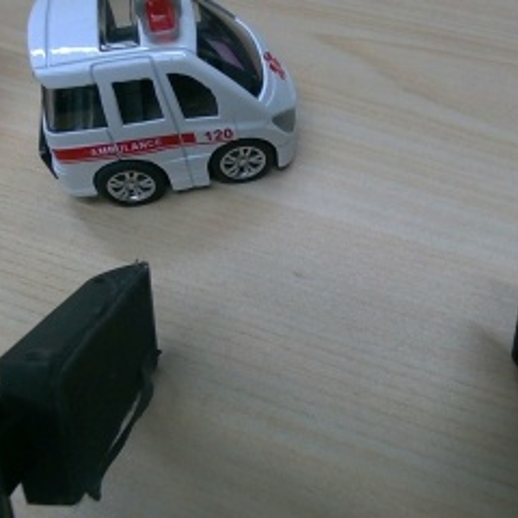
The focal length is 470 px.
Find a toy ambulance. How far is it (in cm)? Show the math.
Pixel: (169, 89)
Endpoints: (42, 102), (294, 102)
Span in pixels = 294 - 42 = 252 px
Actual span: about 5.7 cm
Depth = focal length * actual span / span in pixels = 470 * 5.7 / 252 = 10.6 cm
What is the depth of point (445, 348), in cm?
10.4
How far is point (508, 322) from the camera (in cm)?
10.7
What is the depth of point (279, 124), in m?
0.115
